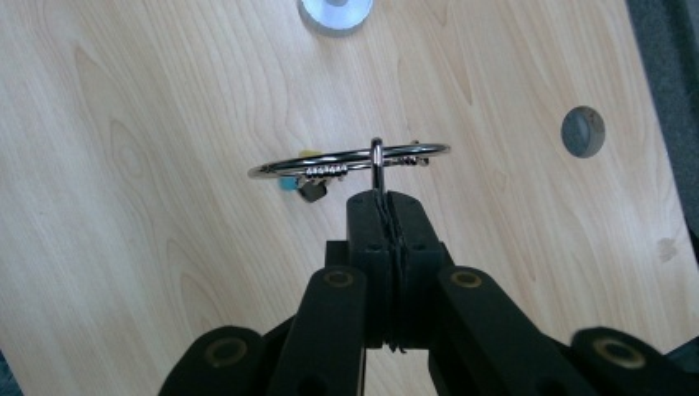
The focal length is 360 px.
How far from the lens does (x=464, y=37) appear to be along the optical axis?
12.31 inches

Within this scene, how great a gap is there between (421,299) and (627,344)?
37mm

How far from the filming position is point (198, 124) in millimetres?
273

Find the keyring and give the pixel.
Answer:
(350, 162)

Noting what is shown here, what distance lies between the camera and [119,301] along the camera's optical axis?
0.875 ft

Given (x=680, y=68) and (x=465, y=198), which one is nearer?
(x=465, y=198)

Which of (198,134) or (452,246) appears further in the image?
(452,246)

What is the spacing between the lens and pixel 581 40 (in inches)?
13.21

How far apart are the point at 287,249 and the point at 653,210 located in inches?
14.51

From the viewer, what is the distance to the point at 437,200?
31.4 centimetres

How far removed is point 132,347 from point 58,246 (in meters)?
0.092

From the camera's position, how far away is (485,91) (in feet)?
1.046

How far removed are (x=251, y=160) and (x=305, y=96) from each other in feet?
0.222

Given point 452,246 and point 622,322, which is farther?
point 622,322

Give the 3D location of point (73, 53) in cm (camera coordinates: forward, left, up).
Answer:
(25.4, 19.7, 10.4)

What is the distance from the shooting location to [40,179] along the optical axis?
0.254 m

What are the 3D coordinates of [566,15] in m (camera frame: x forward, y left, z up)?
(0.332, -0.204, 0.171)

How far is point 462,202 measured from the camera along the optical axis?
0.319 meters
